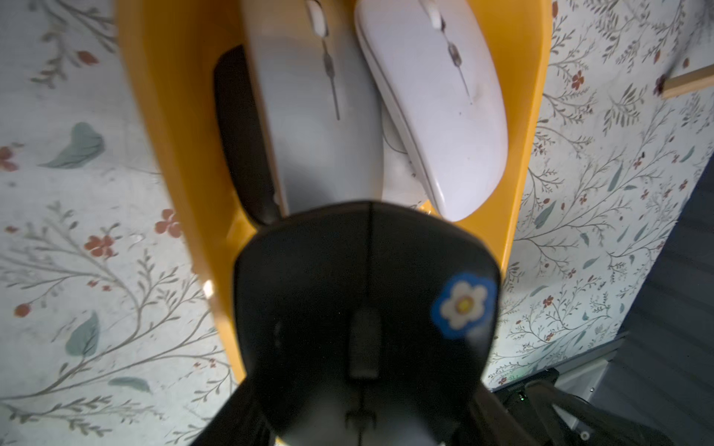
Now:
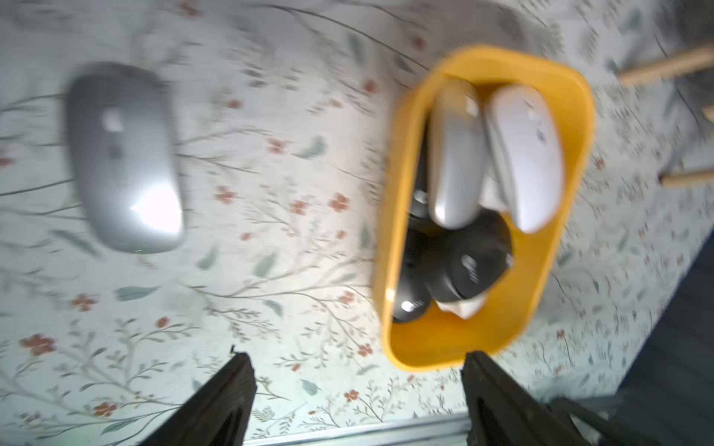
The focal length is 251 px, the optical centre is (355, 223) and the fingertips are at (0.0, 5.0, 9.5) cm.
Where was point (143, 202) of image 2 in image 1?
out of view
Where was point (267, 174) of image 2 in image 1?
[8, 208]
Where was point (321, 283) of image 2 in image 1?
[195, 335]
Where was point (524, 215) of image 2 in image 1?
[446, 196]
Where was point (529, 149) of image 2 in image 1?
[437, 84]
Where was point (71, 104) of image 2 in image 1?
out of view
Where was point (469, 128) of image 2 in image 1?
[323, 62]
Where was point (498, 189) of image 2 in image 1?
[407, 164]
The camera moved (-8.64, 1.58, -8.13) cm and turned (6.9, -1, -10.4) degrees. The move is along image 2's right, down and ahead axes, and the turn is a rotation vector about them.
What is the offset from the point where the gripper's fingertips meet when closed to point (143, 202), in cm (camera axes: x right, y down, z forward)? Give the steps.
In image 1: out of view, so can't triangulate
Depth by eye ≈ 16.6 cm
Right of the camera = (x − centre x) × depth ÷ focal length = (143 − 355) × 16.6 ÷ 251 = -14.0 cm
Down from the camera = (y − centre y) × depth ÷ focal length = (202 − 223) × 16.6 ÷ 251 = -1.4 cm
Offset = (right, down, depth) − fingertips = (-14.0, -1.4, 16.6) − (0.0, 5.0, 9.5) = (-14.0, -6.4, 7.1) cm
Between the fingers? no
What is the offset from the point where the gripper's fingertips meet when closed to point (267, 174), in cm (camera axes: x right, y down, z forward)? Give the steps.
In image 1: (8, 208)
Lens distortion: small
Without the rotation = (8, 208) rotated by (-6.9, 1, 10.4) degrees = (31, 178)
Shift in x = 31 − 267 = -236 px
Pixels from centre = 31 − 355 = -324 px
Depth = (focal length × move right − pixels from centre × move ahead) ÷ shift = (251 × (-8.64) − (-324) × (-8.13)) ÷ (-236) = (-2168.64 − 2634.12) ÷ (-236) = -4802.76 ÷ (-236) = 20.4 cm
Right of the camera ≈ -7.1 cm
Down from the camera ≈ -3.7 cm
Offset = (right, down, depth) − fingertips = (-7.1, -3.7, 20.4) − (0.0, 5.0, 9.5) = (-7.1, -8.7, 10.9) cm
Between the fingers? no
